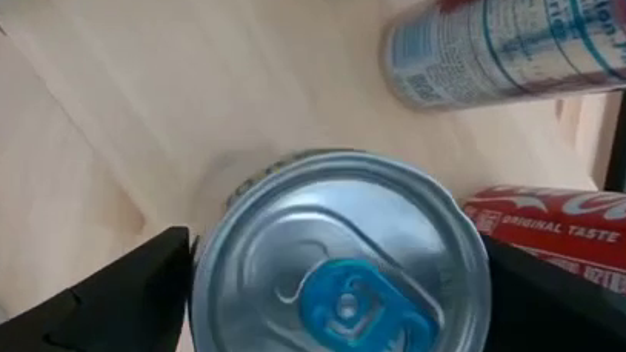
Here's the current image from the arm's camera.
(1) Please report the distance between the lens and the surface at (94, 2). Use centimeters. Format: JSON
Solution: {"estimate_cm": 19.5}
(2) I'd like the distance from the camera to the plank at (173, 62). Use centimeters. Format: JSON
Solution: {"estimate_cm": 20.6}
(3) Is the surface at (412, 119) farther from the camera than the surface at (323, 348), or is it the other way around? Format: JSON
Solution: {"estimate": "surface at (412, 119)"}
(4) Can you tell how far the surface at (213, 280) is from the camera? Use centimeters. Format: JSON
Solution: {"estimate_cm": 8.2}
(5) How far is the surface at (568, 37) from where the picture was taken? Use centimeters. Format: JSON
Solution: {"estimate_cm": 15.1}
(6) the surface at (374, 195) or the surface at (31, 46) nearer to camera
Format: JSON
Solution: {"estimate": "surface at (374, 195)"}
